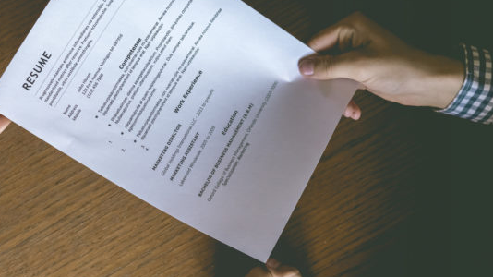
**Question:** The printed resume document width?
**Answer:** Maybe 8.2 in.

**Question:** Find the distance between the printed resume document and the camera.
**Answer:** Approximately 22.2 in.

**Question:** How long would the printed resume document be if I held it up to a ruler?
**Answer:** I'd put the printed resume document at 11.7 in.

**Question:** distance from the printed resume document at pixel [172, 90] to the shirt cuff at pixel [485, 87]?
**Answer:** Roughly 12.3 in in a straight line.

